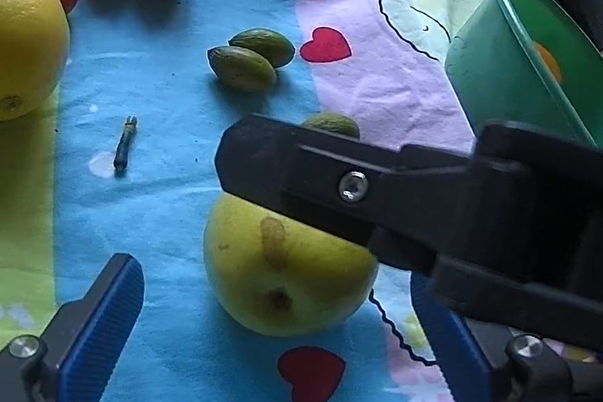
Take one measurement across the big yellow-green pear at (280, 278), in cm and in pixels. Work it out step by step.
Physical span: about 4.7 cm
Opposite edges: (203, 248), (357, 309)
Apparent span = sqrt((357 - 203)^2 + (309 - 248)^2) = 166 px
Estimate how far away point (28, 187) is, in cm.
12.9
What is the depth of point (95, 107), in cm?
15.6
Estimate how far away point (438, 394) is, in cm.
13.5
